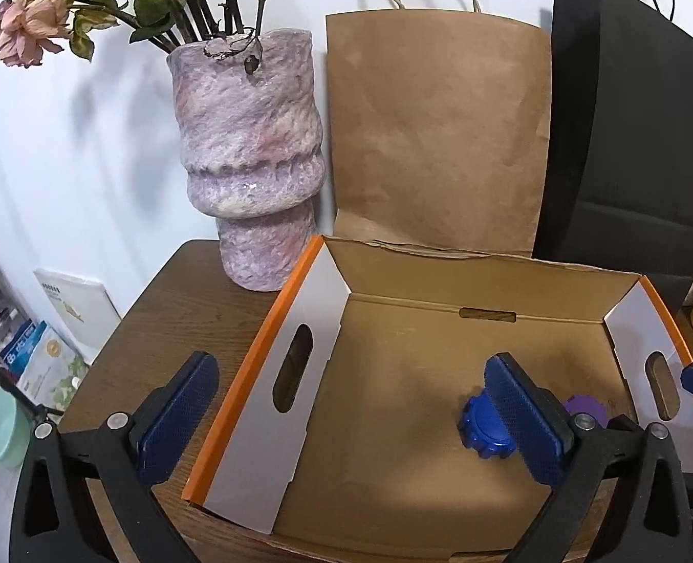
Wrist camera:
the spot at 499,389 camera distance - 0.09 m
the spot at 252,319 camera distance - 0.28 m
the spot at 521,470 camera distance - 0.16 m
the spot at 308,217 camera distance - 0.30 m
